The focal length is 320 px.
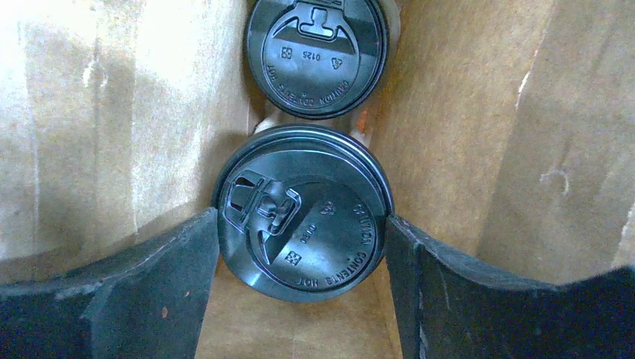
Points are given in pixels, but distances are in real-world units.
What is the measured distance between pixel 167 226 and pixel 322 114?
0.098 m

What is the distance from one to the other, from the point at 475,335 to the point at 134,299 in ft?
0.252

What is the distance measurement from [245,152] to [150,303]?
0.071 metres

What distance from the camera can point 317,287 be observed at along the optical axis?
15.1 cm

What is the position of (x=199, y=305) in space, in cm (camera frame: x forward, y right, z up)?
(12.0, -4.3, -4.8)

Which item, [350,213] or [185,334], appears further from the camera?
[350,213]

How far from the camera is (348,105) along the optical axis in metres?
0.177

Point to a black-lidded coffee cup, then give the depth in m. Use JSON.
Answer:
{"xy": [303, 213], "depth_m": 0.142}

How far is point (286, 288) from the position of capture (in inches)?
5.94

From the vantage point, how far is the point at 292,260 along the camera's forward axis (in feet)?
0.484

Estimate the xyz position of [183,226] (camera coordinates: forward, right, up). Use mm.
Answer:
(119, -49, -18)

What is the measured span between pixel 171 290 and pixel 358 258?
0.079 metres

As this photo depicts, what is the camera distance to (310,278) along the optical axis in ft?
0.492

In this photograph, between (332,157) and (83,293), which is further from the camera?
(332,157)

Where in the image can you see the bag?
(90, 112)

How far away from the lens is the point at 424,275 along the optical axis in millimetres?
89

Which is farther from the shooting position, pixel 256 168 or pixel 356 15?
pixel 356 15

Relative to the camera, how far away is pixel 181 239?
0.348 feet

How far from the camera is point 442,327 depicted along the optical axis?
0.251ft
